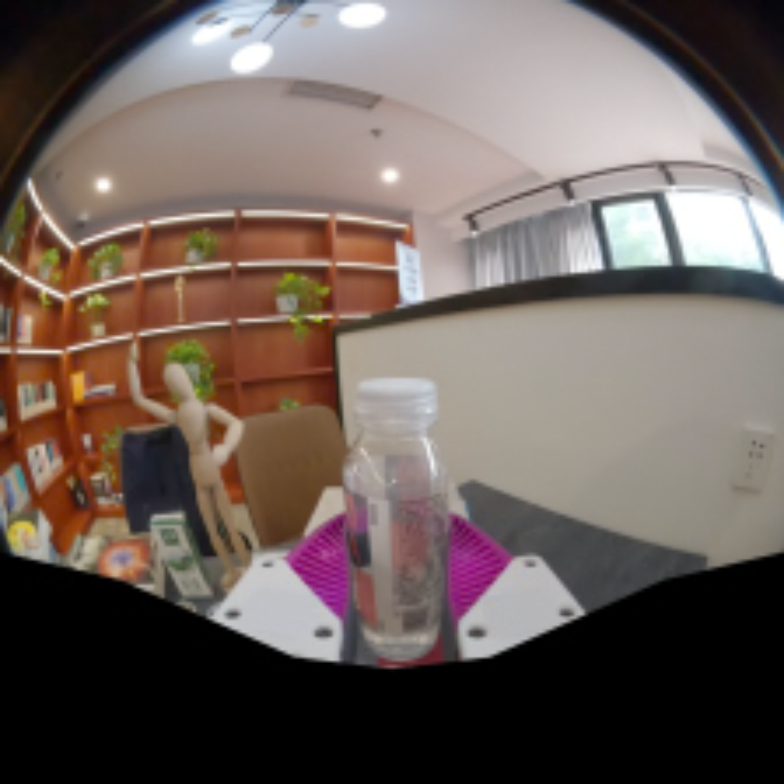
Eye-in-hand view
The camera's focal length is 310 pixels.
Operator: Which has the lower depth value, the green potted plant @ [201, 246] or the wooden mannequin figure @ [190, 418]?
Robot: the wooden mannequin figure
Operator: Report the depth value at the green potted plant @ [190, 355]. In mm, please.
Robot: 1742 millimeters
